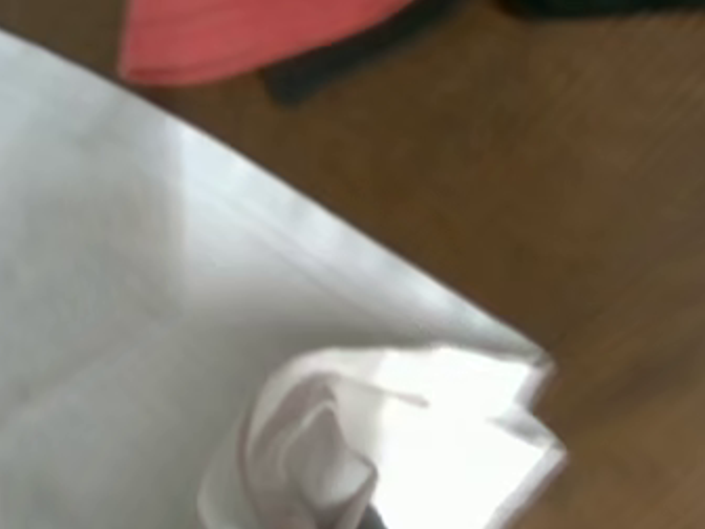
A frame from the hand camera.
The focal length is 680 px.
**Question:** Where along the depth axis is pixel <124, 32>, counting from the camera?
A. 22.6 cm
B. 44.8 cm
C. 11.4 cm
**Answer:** A

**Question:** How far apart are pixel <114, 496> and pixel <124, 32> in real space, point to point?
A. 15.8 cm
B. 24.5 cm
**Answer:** A

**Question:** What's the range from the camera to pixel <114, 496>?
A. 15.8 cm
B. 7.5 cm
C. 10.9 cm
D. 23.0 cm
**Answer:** D

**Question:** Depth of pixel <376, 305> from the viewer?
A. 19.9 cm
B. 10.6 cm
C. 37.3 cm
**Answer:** A

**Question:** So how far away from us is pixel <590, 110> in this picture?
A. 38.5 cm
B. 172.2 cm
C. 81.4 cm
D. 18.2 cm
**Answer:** D

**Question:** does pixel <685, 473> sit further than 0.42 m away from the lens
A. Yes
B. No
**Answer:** B

